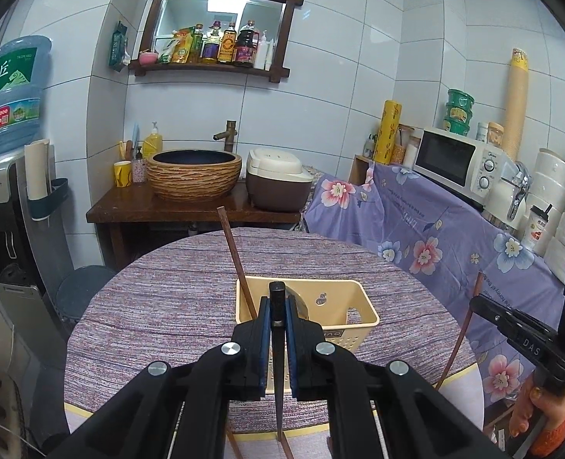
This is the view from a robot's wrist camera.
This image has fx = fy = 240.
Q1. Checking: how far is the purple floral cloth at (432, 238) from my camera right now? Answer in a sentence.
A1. From where the picture was taken, the purple floral cloth at (432, 238) is about 79.1 cm away.

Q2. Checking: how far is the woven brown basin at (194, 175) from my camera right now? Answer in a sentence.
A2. From where the picture was taken, the woven brown basin at (194, 175) is about 72.6 cm away.

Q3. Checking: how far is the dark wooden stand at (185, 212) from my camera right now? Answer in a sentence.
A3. From where the picture was taken, the dark wooden stand at (185, 212) is about 73.5 cm away.

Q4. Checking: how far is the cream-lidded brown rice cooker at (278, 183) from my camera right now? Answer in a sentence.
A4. From where the picture was taken, the cream-lidded brown rice cooker at (278, 183) is about 76.4 cm away.

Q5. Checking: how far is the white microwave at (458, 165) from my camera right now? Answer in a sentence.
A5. From where the picture was taken, the white microwave at (458, 165) is about 77.4 cm away.

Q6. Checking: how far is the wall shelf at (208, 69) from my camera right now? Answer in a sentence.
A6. From where the picture was taken, the wall shelf at (208, 69) is about 87.5 cm away.

